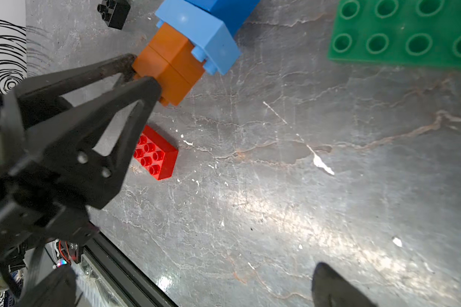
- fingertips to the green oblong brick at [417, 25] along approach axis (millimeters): 66
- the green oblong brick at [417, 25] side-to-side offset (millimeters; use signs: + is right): +105
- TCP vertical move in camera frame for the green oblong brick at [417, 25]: up
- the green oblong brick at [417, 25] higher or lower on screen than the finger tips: higher
